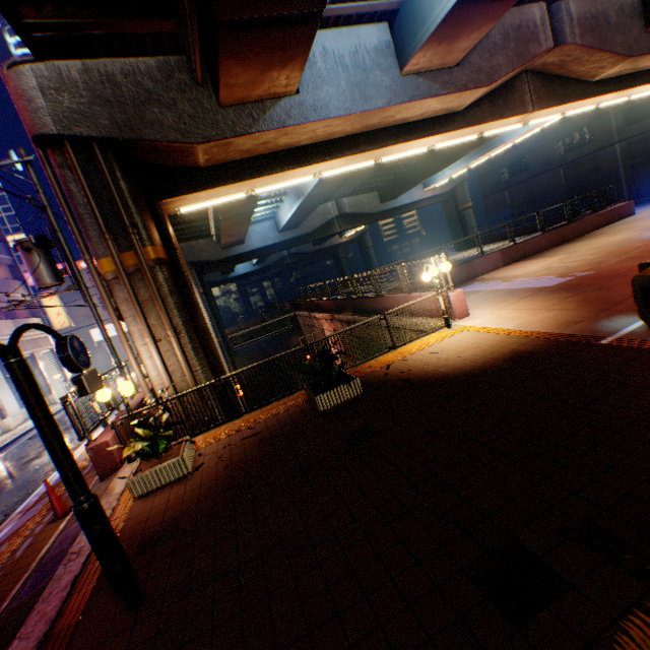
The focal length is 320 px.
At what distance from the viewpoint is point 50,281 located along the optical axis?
10.9 meters

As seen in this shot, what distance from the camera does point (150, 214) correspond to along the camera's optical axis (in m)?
8.91

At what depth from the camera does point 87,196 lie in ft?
25.1

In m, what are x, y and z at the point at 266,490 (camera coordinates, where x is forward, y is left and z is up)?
(5.07, 0.91, -2.58)

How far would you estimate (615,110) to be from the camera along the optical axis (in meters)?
30.6

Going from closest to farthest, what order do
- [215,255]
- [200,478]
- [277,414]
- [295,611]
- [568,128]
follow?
[295,611]
[200,478]
[277,414]
[215,255]
[568,128]

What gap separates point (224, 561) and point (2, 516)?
865 cm

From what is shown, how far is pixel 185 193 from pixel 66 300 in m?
36.3

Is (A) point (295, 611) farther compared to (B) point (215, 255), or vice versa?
(B) point (215, 255)

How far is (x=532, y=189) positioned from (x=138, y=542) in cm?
4944

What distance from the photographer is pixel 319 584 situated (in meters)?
3.25

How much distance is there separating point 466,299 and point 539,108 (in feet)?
26.7

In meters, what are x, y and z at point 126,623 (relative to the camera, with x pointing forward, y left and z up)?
(3.55, 2.17, -3.25)

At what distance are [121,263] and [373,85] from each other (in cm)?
845

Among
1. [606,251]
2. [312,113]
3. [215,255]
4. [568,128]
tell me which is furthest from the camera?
[568,128]

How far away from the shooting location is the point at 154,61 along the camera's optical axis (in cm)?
768

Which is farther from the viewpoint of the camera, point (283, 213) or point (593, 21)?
point (283, 213)

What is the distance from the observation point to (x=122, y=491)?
656 centimetres

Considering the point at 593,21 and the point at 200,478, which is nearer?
the point at 200,478

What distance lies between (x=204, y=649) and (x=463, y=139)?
16024mm

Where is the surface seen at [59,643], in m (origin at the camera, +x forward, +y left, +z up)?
(3.56, 2.91, -3.48)

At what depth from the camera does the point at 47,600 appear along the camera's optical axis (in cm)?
420

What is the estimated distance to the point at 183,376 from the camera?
348 inches
